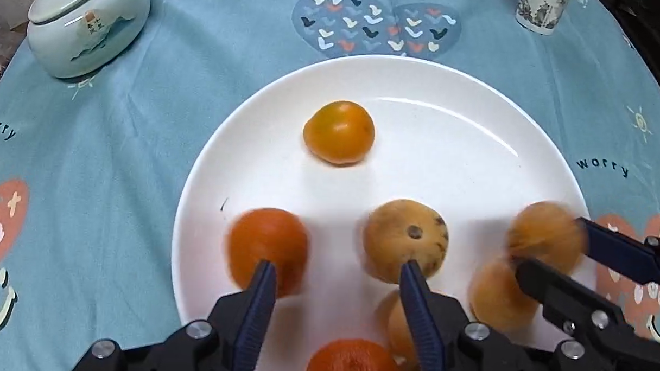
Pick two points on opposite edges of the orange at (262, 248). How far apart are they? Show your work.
True size ≈ 4.0 cm
Endpoints: (225, 240), (307, 259)
Apparent size = √((307 − 225)² + (259 − 240)²) = 84 px
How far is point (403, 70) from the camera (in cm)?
22.1
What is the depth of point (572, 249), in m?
0.112
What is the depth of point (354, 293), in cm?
17.9
